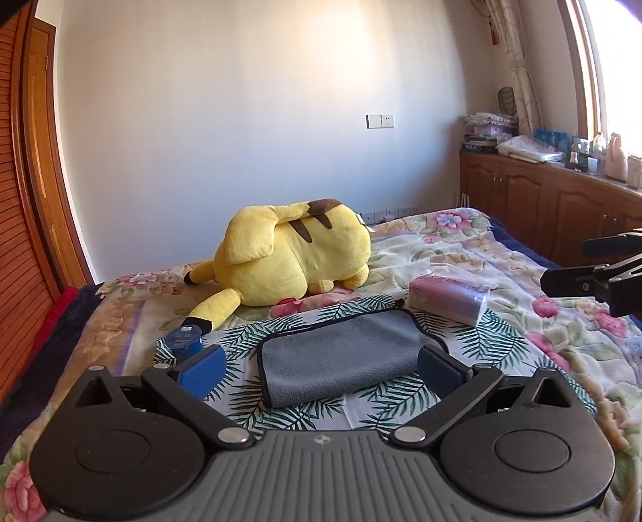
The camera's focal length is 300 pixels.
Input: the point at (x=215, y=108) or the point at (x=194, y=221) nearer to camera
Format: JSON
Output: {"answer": "point at (x=215, y=108)"}
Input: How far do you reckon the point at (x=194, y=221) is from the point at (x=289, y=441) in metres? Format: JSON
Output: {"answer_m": 1.67}
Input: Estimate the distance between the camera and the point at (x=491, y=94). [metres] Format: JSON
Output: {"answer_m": 1.56}
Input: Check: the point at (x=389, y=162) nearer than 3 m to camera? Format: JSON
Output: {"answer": true}
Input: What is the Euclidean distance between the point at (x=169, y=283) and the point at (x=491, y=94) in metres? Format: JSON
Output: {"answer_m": 2.21}
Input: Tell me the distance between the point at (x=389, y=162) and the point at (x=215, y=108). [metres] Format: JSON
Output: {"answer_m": 1.03}
